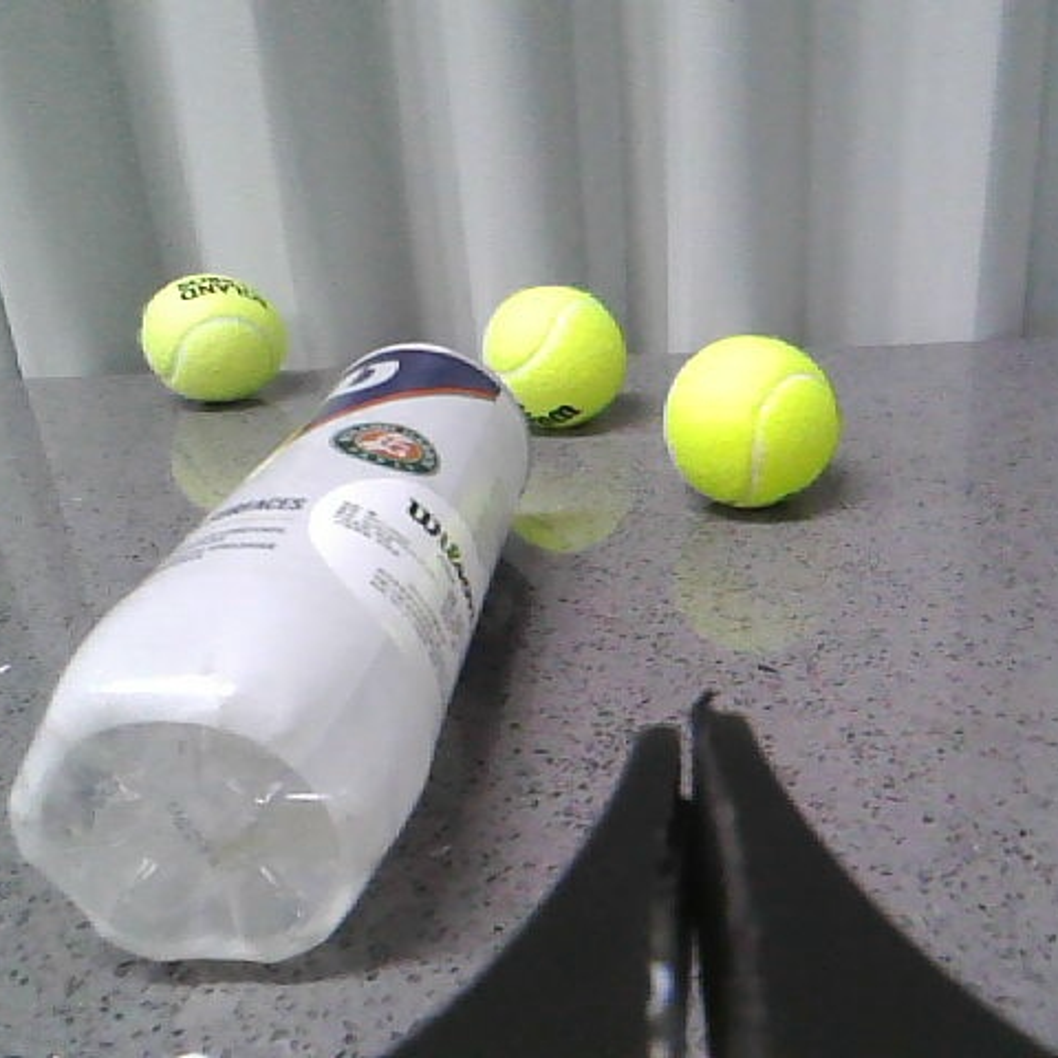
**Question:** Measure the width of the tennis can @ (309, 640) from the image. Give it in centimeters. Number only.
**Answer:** 6.8

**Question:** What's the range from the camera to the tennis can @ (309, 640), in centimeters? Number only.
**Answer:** 20.9

